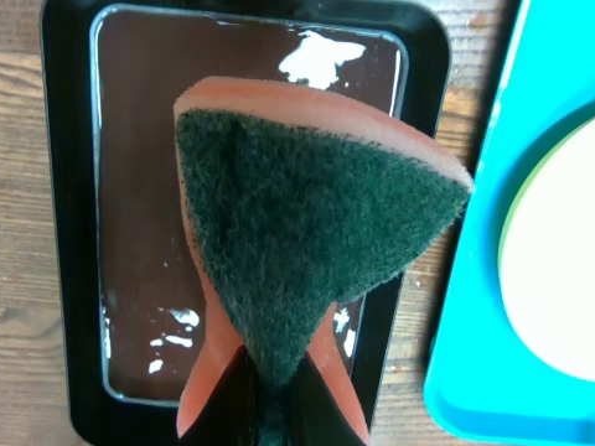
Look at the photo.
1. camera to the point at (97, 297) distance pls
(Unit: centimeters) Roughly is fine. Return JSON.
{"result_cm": 25}
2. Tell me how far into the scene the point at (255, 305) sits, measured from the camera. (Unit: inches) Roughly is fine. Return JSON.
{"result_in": 3}
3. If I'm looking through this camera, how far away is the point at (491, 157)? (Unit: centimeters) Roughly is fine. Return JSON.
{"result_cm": 24}
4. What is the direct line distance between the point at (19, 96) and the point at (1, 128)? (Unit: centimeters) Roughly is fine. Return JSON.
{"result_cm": 2}
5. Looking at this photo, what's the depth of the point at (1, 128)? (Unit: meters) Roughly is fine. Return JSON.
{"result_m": 0.22}
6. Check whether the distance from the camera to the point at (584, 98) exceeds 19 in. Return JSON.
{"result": false}
